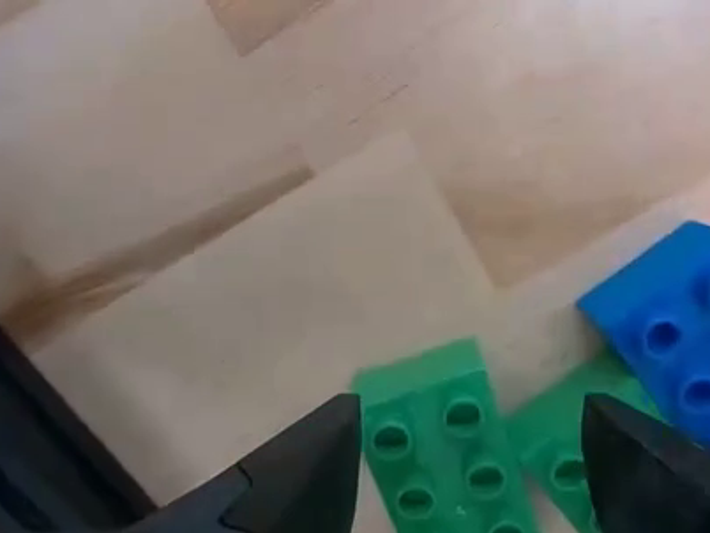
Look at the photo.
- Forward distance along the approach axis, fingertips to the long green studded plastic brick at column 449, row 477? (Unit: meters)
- 0.006 meters
